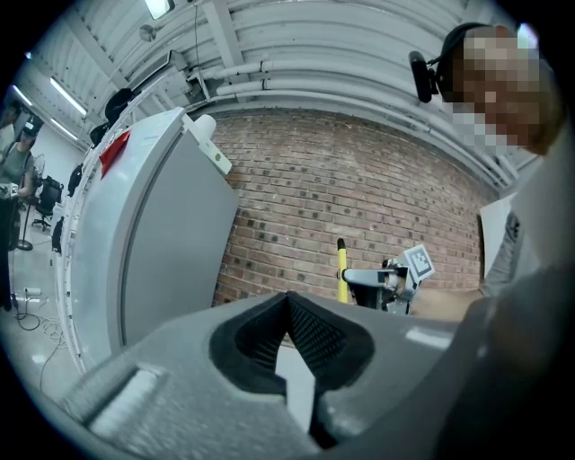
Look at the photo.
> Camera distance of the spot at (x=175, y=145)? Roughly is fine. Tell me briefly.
Around 272mm.
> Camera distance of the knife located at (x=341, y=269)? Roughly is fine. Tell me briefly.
Around 252mm.
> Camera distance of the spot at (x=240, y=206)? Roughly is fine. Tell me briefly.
Around 820mm.
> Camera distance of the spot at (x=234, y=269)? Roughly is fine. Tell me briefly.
Around 732mm.
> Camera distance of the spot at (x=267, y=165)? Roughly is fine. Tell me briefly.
Around 876mm.
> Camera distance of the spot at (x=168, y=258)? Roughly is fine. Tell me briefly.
Around 334mm.
